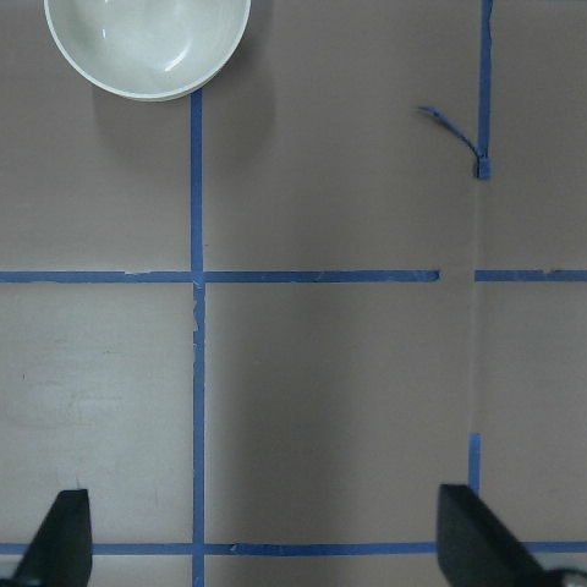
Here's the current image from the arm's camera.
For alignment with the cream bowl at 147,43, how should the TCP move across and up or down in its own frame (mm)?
72 mm left; 231 mm up
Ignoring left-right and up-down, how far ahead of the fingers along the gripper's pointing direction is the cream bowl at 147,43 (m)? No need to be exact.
roughly 0.34 m
